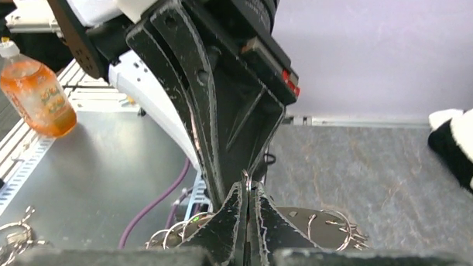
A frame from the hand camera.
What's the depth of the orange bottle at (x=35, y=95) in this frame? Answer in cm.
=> about 64.0 centimetres
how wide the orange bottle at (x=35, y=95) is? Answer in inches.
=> about 3.9 inches
